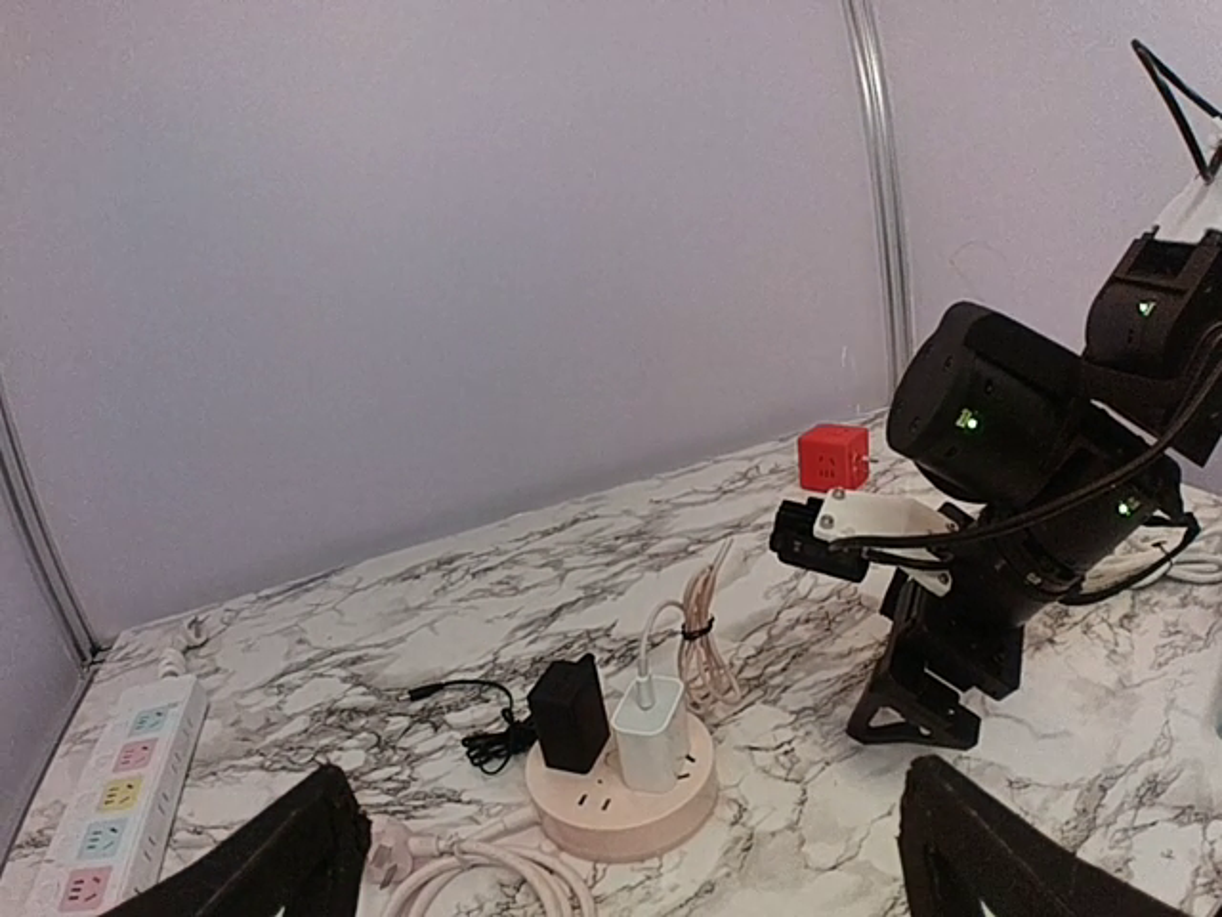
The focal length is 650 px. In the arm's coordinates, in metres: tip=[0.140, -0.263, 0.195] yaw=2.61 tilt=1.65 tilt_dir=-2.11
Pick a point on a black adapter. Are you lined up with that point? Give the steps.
Black adapter: pixel (566, 698)
Going straight down, the gripper lands: below the picture
Offset right in the picture ≈ -0.045 m
Offset up in the picture ≈ 0.173 m
Picture right, in the arm's axes = (cos(yaw), sin(yaw)) = (cos(2.61), sin(2.61)) = (-0.862, 0.507)
Picture up, in the arm's axes = (-sin(yaw), cos(yaw)) = (-0.507, -0.862)
Move = offset right × picture right + offset up × picture up = -0.045 × (-0.862, 0.507) + 0.173 × (-0.507, -0.862) = (-0.049, -0.172) m
Target = tip + move = (0.140, -0.263) + (-0.049, -0.172) = (0.091, -0.435) m
Distance to move = √((-0.049)² + (-0.172)²) = 0.179 m
Lined up (within 0.02 m)? 0.179 ≥ 0.02, so no
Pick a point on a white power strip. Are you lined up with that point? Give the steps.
White power strip: pixel (111, 835)
Going straight down, the gripper lands: below the picture
Offset right in the picture ≈ -0.334 m
Offset up in the picture ≈ 0.100 m
Picture right, in the arm's axes = (cos(yaw), sin(yaw)) = (cos(2.61), sin(2.61)) = (-0.862, 0.507)
Picture up, in the arm's axes = (-sin(yaw), cos(yaw)) = (-0.507, -0.862)
Move = offset right × picture right + offset up × picture up = -0.334 × (-0.862, 0.507) + 0.100 × (-0.507, -0.862) = (0.237, -0.256) m
Target = tip + move = (0.140, -0.263) + (0.237, -0.256) = (0.377, -0.519) m
Distance to move = √(0.237² + (-0.256)²) = 0.349 m
Lined up (within 0.02 m)? 0.349 ≥ 0.02, so no
